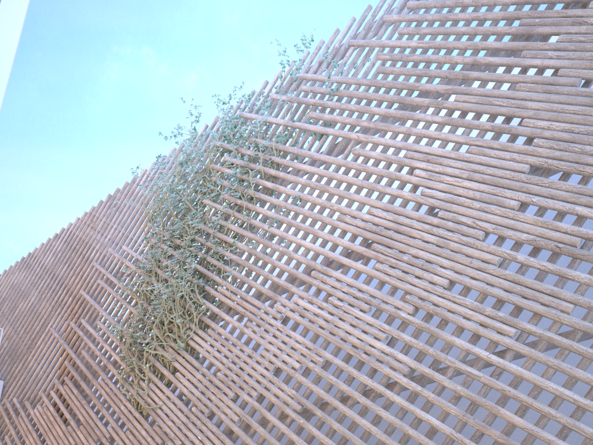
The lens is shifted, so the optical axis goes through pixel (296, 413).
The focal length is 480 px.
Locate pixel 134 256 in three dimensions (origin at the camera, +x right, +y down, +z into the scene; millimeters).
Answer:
(-1173, -1139, 3442)

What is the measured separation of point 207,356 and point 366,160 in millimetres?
1345

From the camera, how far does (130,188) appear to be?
12.9 feet

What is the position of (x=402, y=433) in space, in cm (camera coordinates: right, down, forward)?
(73, 14, 330)

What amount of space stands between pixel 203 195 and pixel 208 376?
1.41 meters

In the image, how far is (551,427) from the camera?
270 centimetres

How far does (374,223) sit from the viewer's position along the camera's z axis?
2294 mm

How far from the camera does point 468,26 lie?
232cm

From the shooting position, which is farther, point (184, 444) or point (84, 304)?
point (84, 304)

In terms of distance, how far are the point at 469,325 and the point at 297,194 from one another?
1357 mm

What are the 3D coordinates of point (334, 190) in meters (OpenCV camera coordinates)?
(0.20, -1.17, 2.50)

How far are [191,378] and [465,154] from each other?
1742 mm

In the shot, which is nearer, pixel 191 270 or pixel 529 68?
pixel 529 68

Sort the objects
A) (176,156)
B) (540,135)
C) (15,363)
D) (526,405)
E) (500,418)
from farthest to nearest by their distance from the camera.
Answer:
(15,363) > (176,156) > (500,418) > (540,135) > (526,405)

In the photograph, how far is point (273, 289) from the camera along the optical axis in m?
2.65

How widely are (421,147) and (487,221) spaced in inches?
23.0

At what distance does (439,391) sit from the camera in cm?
192

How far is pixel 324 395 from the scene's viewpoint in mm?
2149

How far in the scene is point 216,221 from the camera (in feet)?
9.62

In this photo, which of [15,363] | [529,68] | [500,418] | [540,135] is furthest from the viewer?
[15,363]

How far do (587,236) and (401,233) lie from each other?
30.2 inches

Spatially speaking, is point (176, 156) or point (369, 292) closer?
point (369, 292)

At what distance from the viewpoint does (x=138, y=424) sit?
2.84m
